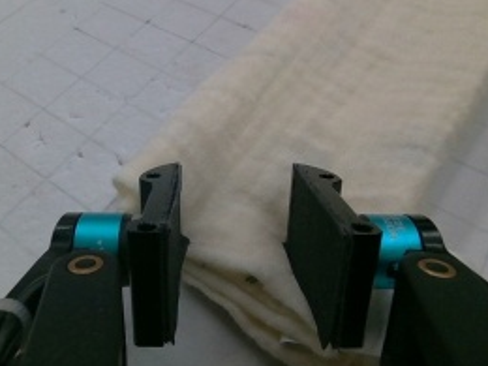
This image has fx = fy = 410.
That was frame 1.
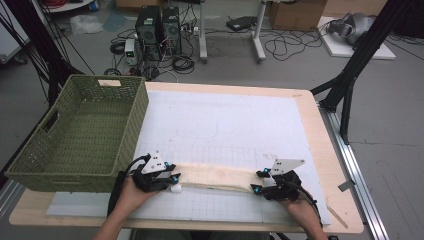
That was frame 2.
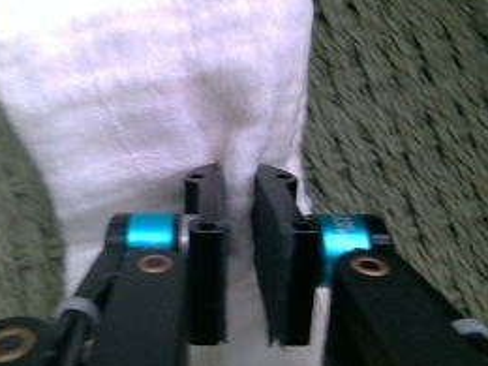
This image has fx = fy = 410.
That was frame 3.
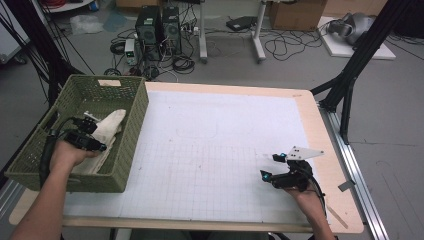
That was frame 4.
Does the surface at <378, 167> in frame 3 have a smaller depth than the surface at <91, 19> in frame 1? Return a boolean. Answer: true
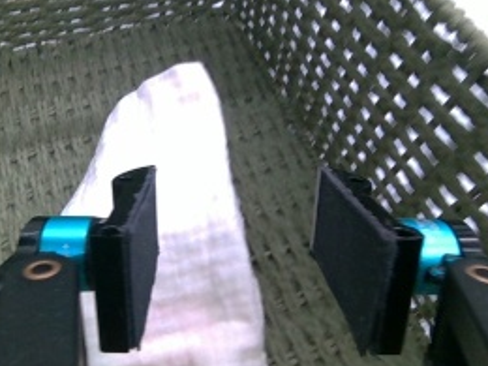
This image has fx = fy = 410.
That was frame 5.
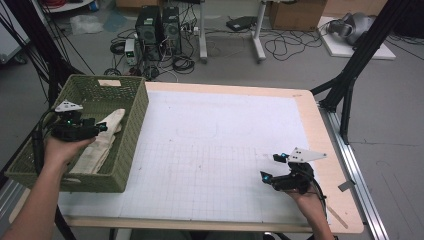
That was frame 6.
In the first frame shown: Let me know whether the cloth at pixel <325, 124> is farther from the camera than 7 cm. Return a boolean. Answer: true
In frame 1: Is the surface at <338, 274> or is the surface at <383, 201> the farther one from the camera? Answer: surface at <383, 201>
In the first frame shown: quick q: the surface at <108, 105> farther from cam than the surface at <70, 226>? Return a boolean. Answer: true
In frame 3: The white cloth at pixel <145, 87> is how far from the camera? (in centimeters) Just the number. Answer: 9.4
